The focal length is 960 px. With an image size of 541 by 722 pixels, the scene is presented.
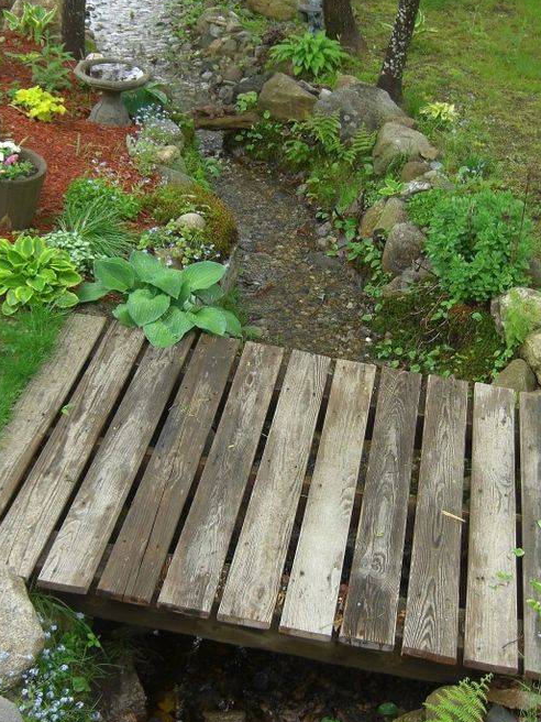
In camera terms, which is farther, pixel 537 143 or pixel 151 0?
pixel 151 0

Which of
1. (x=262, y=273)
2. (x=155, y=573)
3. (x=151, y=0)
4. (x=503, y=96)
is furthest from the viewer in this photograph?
(x=151, y=0)

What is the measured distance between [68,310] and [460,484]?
242 centimetres

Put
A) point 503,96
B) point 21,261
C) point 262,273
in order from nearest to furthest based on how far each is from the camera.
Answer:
point 21,261, point 262,273, point 503,96

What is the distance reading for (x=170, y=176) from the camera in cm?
717

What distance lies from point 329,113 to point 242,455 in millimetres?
4695

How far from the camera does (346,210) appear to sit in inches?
311

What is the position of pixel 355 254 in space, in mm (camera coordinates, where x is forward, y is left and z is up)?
(7537, -666, 832)

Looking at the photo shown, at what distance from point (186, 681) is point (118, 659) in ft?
1.21

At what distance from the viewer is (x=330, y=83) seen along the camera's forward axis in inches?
362

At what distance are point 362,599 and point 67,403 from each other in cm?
182

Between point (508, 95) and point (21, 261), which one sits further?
point (508, 95)

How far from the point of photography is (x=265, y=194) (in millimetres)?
8494

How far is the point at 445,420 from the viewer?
5091mm

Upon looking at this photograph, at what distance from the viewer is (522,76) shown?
33.4 ft

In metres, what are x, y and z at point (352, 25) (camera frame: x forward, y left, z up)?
(10.34, -0.88, 3.61)

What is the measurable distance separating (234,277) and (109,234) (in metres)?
1.07

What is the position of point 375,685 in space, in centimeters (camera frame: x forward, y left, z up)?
(465, -50, -156)

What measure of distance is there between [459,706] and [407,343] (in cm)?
309

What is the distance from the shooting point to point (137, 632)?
4.66 meters

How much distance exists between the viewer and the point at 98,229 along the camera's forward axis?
6239 mm

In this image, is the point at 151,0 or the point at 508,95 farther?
the point at 151,0

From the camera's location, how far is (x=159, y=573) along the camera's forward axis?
4.13 m
